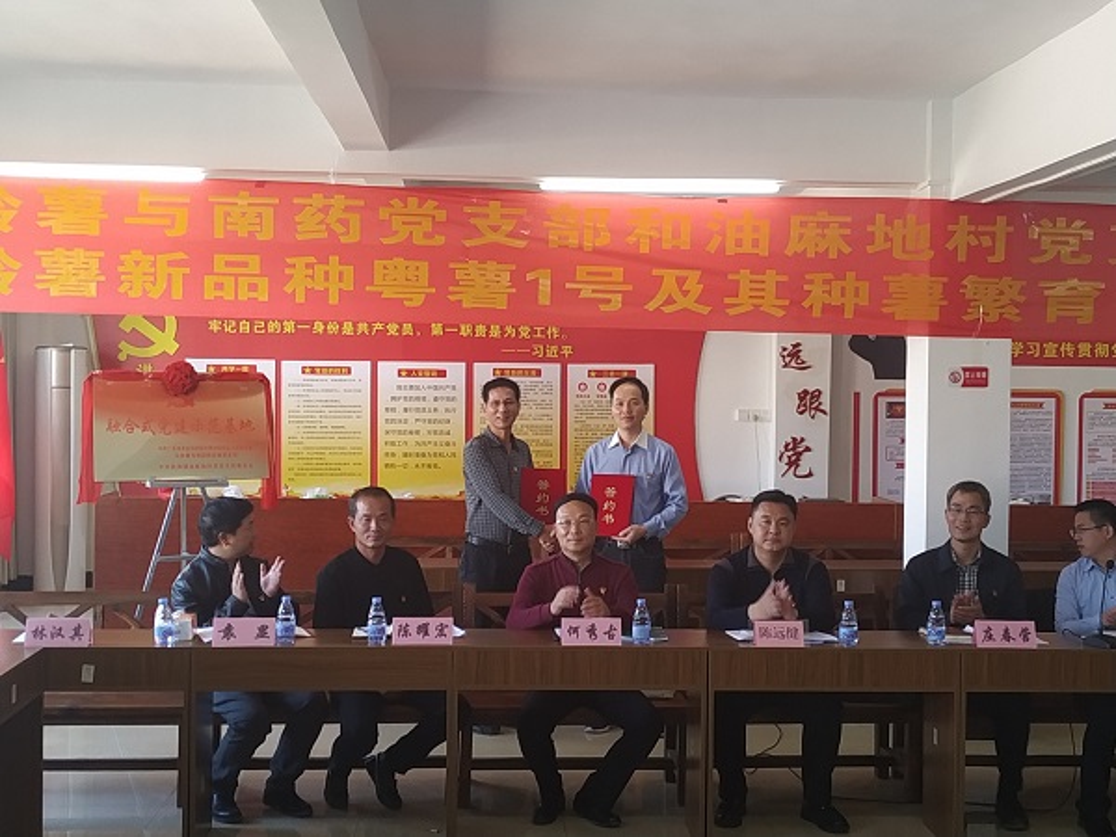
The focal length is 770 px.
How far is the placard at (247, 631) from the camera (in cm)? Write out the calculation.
Opposite edges: (212, 632), (275, 632)
Physical size ~ 21.0 cm
Apparent size = 275 - 212 = 63 px
Distance = focal length * physical size / apparent size = 770 * 21.0 / 63 = 256.7 cm
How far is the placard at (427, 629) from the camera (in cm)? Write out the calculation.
Opposite edges: (391, 631), (454, 631)
Physical size ~ 21.3 cm
Apparent size = 454 - 391 = 63 px
Distance = focal length * physical size / apparent size = 770 * 21.3 / 63 = 260.3 cm
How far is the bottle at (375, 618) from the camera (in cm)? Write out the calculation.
Opposite edges: (377, 596), (374, 645)
Physical size ~ 17.1 cm
Apparent size = sqrt((377 - 374)**2 + (645 - 596)**2) = 49 px
Distance = focal length * physical size / apparent size = 770 * 17.1 / 49 = 268.7 cm
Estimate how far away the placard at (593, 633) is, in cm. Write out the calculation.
Opposite edges: (557, 632), (621, 632)
Physical size ~ 22.0 cm
Apparent size = 621 - 557 = 64 px
Distance = focal length * physical size / apparent size = 770 * 22.0 / 64 = 264.7 cm
